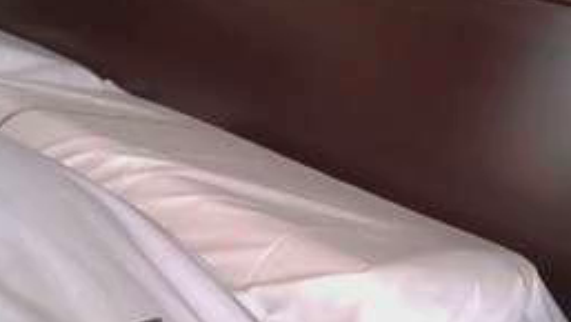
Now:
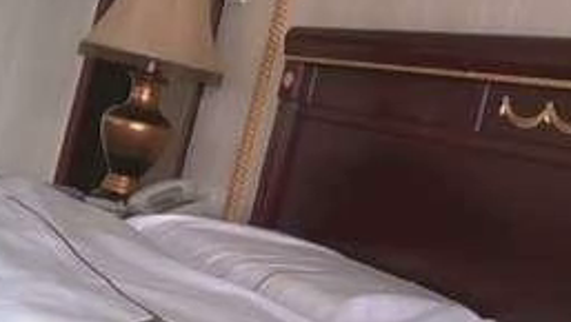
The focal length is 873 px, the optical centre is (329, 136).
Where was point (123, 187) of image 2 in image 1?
out of view
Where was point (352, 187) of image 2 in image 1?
out of view
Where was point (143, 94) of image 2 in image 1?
out of view
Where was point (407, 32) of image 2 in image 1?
out of view
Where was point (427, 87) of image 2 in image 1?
out of view
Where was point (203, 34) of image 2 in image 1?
out of view
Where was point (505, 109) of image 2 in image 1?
out of view
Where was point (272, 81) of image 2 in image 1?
out of view
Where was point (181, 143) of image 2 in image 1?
out of view
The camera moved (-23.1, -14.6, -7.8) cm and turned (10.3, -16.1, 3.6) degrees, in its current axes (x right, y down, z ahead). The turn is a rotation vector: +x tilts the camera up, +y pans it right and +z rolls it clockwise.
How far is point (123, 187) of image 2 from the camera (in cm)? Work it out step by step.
In image 1: out of view, so can't triangulate
Estimated depth ≈ 257.4 cm
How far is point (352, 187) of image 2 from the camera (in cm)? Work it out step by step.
In image 1: out of view, so can't triangulate
Estimated depth ≈ 202.3 cm
